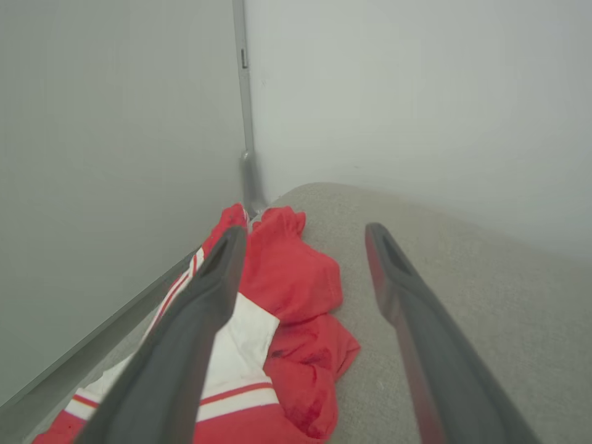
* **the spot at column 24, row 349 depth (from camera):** 46.7 cm
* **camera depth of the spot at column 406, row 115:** 52.3 cm
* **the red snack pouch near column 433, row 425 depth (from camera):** No red snack pouch in view
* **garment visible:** Yes
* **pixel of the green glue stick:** No green glue stick in view
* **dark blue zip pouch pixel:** No dark blue zip pouch in this image
